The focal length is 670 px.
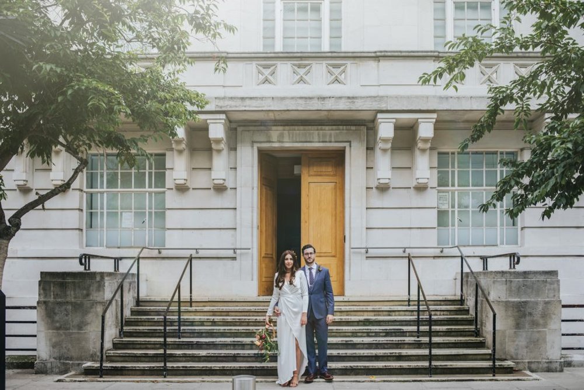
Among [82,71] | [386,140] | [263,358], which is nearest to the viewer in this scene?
[82,71]

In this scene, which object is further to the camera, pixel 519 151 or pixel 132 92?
pixel 519 151

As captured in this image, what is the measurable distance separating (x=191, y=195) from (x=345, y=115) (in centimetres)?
368

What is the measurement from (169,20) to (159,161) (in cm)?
490

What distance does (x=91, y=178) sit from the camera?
1470 centimetres

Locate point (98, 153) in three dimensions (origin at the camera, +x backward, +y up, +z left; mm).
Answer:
(-14656, 907, 4234)

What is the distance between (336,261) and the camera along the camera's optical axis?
47.6ft

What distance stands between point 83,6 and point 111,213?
649cm

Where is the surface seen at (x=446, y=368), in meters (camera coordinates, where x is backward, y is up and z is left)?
(-10.77, -2.78, -2.48)

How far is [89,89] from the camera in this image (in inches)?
348

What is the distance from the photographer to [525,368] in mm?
11336

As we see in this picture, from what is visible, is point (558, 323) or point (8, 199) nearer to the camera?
point (558, 323)

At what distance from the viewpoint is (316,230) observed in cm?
1459

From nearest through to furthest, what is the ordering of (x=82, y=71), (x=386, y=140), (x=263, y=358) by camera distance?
(x=82, y=71)
(x=263, y=358)
(x=386, y=140)

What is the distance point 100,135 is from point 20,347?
588 centimetres

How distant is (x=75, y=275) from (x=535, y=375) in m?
7.95

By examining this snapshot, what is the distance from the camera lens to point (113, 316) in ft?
39.1

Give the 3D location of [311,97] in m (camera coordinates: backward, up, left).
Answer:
(-13.45, 1.95, -0.39)

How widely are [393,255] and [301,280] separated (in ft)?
13.9

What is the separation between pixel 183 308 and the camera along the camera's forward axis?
511 inches

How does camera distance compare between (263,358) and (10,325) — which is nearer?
(263,358)

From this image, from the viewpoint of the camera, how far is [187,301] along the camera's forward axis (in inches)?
536

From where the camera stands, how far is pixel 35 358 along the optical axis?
12375mm
